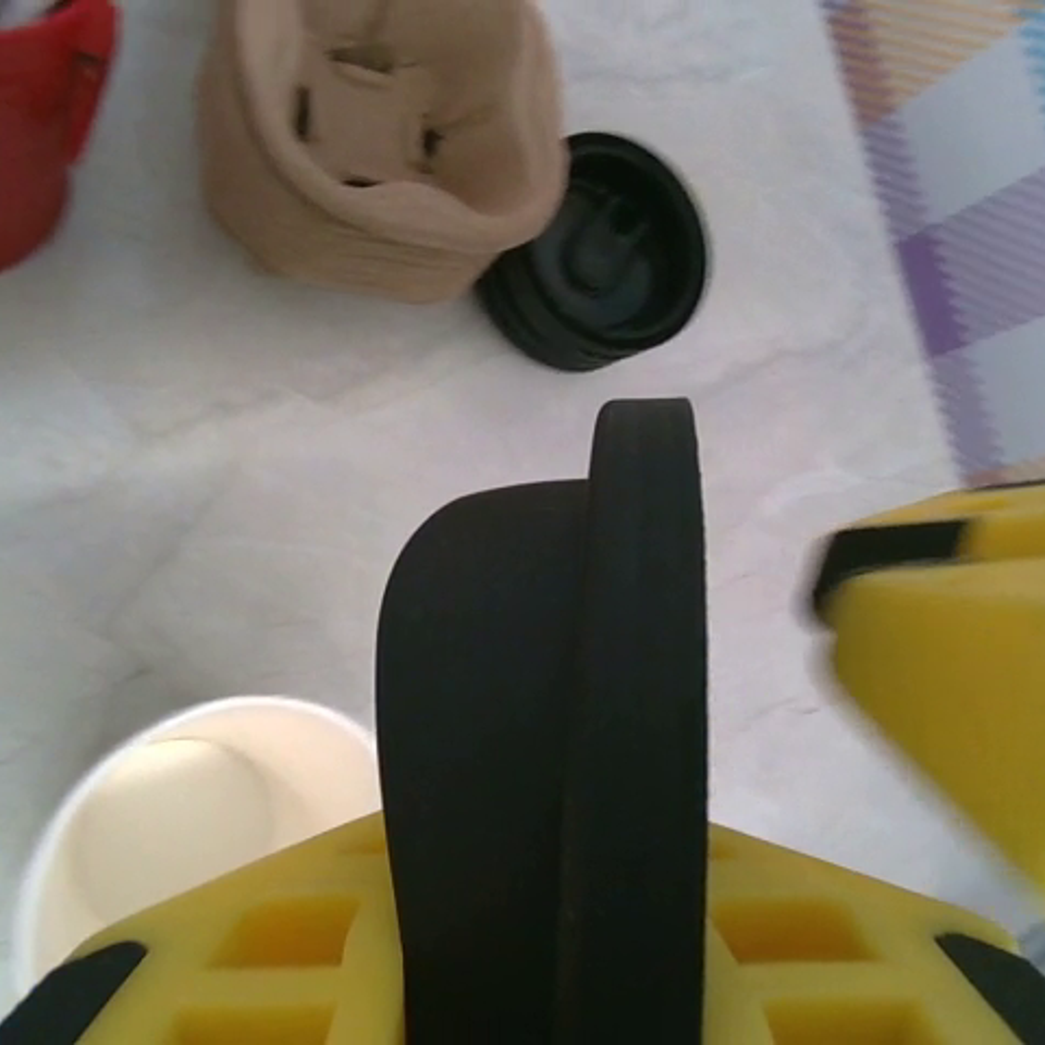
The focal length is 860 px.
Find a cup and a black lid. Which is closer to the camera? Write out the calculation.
Cup: pixel (240, 778), depth ≈ 29.4 cm
Black lid: pixel (608, 284), depth ≈ 36.3 cm
Comparison: 29.4 < 36.3
Closer to the camera: cup
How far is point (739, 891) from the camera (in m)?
0.070
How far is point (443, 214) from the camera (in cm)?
25.8
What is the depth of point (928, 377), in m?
0.537
